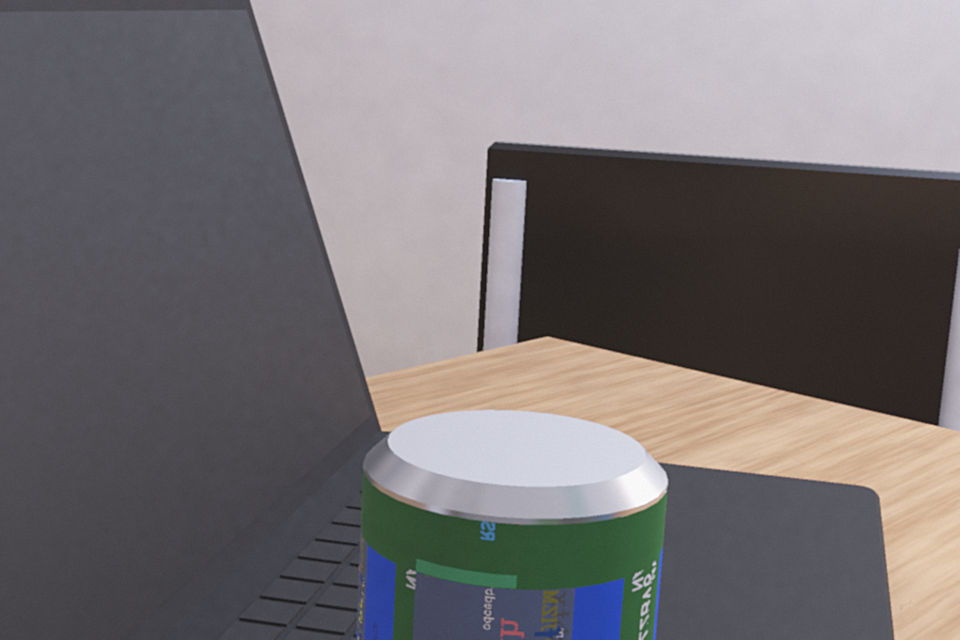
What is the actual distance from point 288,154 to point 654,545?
44.5 centimetres

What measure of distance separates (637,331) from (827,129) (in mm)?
1082

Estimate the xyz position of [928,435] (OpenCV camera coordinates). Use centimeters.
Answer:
(22.9, 5.9, 78.9)

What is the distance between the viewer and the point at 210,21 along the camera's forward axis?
0.629 metres

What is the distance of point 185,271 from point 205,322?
0.065 ft

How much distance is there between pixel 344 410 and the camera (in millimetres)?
666

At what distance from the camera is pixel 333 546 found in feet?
1.817

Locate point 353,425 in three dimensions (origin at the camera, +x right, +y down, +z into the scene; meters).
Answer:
(-0.055, 0.046, 0.671)

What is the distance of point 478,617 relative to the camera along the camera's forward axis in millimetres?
248

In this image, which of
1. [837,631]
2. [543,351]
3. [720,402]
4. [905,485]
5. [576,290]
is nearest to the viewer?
[837,631]

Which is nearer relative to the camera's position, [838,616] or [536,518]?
[536,518]

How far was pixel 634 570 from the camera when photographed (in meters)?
0.256

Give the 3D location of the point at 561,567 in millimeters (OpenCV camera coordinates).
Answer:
(13, 40, 247)

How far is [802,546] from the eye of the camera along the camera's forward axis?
582 mm

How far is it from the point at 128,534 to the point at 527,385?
0.401 metres

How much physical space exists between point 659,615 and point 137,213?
22.2cm

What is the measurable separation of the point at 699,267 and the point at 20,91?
86.2 cm

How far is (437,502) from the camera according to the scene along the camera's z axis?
248 mm

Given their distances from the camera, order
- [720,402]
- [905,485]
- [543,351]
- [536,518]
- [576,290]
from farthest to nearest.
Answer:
[576,290]
[543,351]
[720,402]
[905,485]
[536,518]

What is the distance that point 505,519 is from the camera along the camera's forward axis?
0.802 ft

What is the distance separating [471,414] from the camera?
0.287 meters

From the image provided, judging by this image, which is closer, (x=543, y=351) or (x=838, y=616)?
(x=838, y=616)
